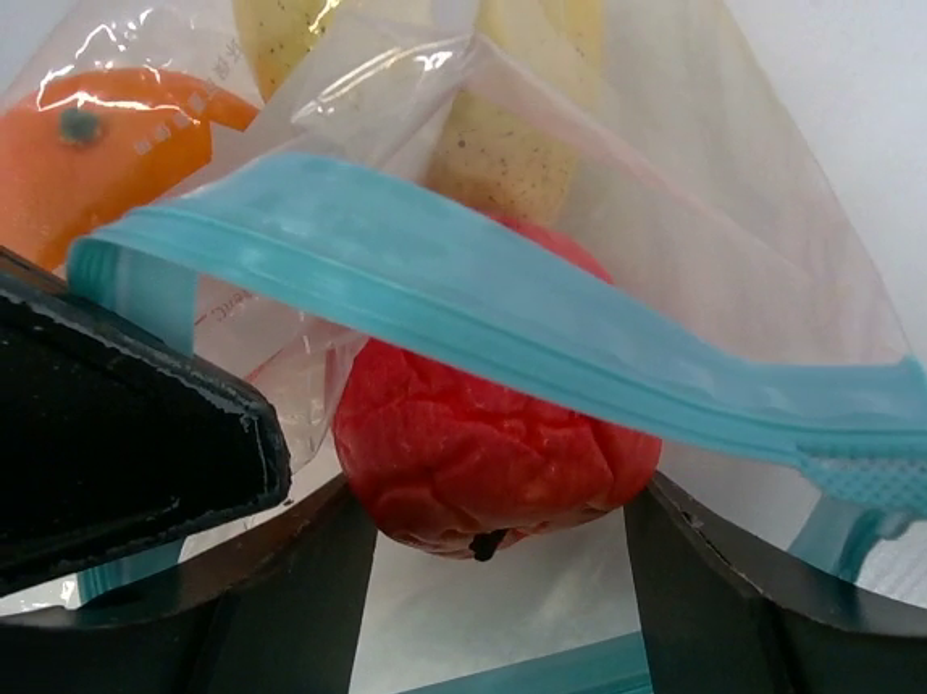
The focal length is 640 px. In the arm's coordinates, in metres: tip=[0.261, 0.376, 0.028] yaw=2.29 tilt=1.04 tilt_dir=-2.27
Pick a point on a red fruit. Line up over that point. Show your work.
Red fruit: at (454, 459)
Going straight down, the gripper lands at: (500, 478)
Offset right in the picture ≈ 0.006 m (measured parallel to the ground, though from here the point appears left of the landing spot)
Offset up in the picture ≈ 0.003 m
Picture right, in the arm's axes = (cos(yaw), sin(yaw)) = (cos(2.29), sin(2.29)) = (-0.659, 0.752)
Picture up, in the arm's axes = (-sin(yaw), cos(yaw)) = (-0.752, -0.659)
Move = offset right × picture right + offset up × picture up = 0.006 × (-0.659, 0.752) + 0.003 × (-0.752, -0.659) = (-0.006, 0.003) m
Goal = tip + move = (0.261, 0.376) + (-0.006, 0.003) = (0.255, 0.379) m
Distance to move = √((-0.006)² + 0.003²) = 0.007 m
Already lined up (within 0.02 m)? 0.007 < 0.02, so yes
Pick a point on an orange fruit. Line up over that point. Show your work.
Orange fruit: at (102, 141)
Going straight down, the gripper lands at: (500, 478)
Offset right in the picture ≈ -0.057 m
Offset up in the picture ≈ 0.058 m
Picture right, in the arm's axes = (cos(yaw), sin(yaw)) = (cos(2.29), sin(2.29)) = (-0.659, 0.752)
Picture up, in the arm's axes = (-sin(yaw), cos(yaw)) = (-0.752, -0.659)
Move = offset right × picture right + offset up × picture up = -0.057 × (-0.659, 0.752) + 0.058 × (-0.752, -0.659) = (-0.006, -0.081) m
Goal = tip + move = (0.261, 0.376) + (-0.006, -0.081) = (0.255, 0.295) m
Distance to move = √((-0.006)² + (-0.081)²) = 0.081 m
Already lined up (within 0.02 m)? 0.081 ≥ 0.02, so no
